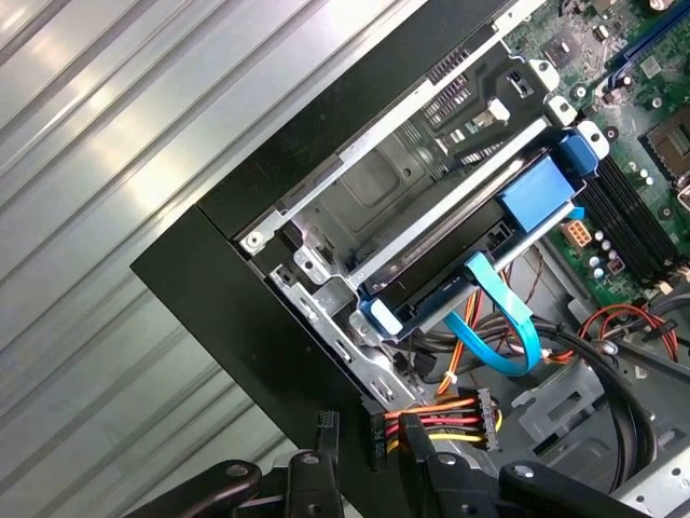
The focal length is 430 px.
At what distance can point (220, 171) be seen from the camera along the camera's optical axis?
0.330 meters

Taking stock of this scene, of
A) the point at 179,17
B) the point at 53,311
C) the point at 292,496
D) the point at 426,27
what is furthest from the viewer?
the point at 53,311

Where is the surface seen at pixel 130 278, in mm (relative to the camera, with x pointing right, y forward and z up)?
(-171, 340, -11)

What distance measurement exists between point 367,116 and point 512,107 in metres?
0.086

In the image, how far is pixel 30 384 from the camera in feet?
1.136

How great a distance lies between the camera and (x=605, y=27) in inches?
12.14

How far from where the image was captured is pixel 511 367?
207mm

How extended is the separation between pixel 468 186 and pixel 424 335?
126 millimetres

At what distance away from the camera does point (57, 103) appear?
1.049 ft

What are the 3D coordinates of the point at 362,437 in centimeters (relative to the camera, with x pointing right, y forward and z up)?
(0.7, 16.7, -6.8)

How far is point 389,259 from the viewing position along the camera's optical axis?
184mm

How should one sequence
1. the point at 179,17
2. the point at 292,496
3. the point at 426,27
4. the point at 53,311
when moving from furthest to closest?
the point at 53,311 > the point at 179,17 > the point at 426,27 > the point at 292,496

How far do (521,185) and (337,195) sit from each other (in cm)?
17.4

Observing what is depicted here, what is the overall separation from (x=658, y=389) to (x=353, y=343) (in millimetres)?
219

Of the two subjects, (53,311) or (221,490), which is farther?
(53,311)

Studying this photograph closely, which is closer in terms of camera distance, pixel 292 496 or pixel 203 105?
pixel 292 496

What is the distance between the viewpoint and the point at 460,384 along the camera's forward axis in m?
0.353

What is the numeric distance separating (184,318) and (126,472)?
0.274 metres

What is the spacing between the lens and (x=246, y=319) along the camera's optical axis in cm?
16.5

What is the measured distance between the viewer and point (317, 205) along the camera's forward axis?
0.330 meters

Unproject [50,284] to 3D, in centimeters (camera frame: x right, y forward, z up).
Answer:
(-23.6, 33.8, -1.6)

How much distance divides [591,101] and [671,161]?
7.7 cm

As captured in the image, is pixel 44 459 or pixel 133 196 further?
pixel 44 459
